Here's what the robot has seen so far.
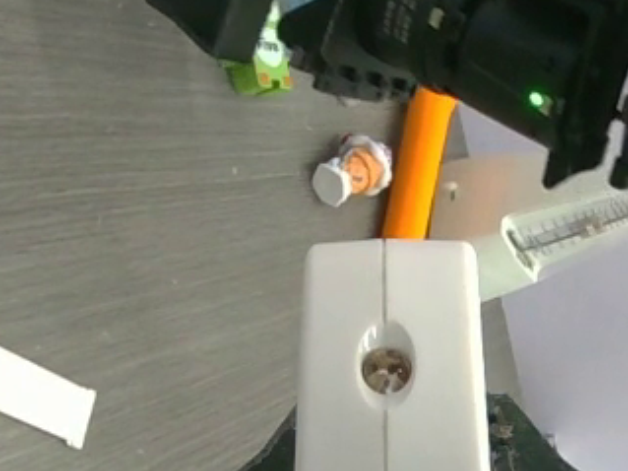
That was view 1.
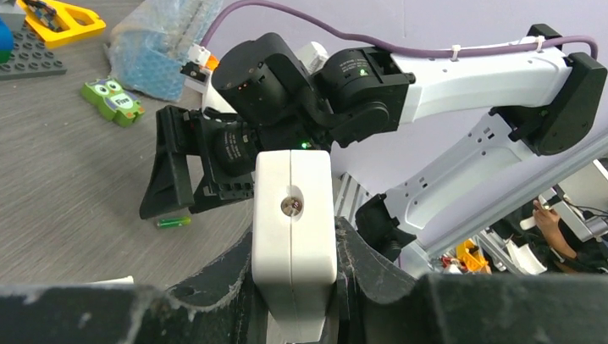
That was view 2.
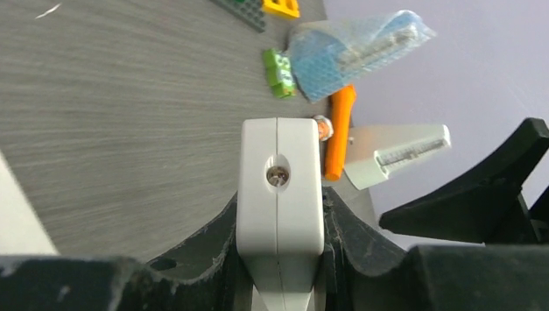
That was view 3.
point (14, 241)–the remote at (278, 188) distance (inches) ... 7.2
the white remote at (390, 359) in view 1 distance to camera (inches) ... 3.5
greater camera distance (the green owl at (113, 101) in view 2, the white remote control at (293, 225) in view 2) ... green owl
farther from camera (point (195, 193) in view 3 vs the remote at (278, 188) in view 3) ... point (195, 193) in view 3
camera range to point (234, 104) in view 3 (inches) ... 18.1
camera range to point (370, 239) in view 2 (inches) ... 21.2
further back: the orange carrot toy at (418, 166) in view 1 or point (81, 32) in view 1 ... orange carrot toy at (418, 166) in view 1
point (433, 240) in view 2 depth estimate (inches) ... 35.8
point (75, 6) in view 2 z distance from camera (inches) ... 22.0
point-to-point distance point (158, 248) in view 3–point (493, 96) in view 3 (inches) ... 29.0
